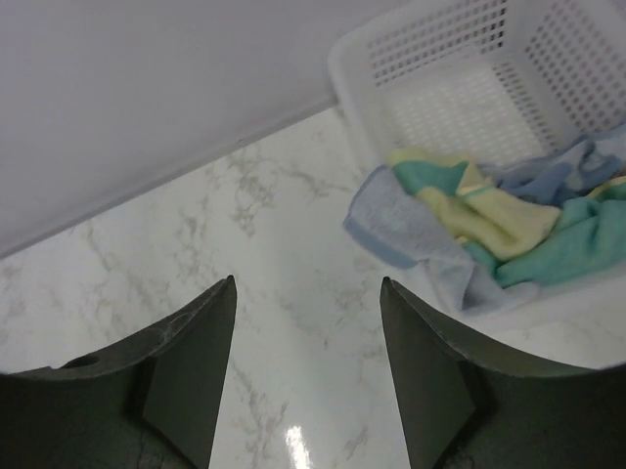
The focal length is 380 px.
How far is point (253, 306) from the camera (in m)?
0.478
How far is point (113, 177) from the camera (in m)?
0.552
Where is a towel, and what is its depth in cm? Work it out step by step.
Position in the image: (387, 222)
Opposite edges: (357, 193), (504, 309)
Apparent size = sqrt((504 - 357)^2 + (309 - 193)^2) = 187 px
Real size ≈ 15.8 cm
Depth = focal length * real size / apparent size = 380 * 15.8 / 187 = 32.1 cm
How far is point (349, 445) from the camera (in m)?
0.402
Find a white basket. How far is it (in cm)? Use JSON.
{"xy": [499, 80], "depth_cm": 47.3}
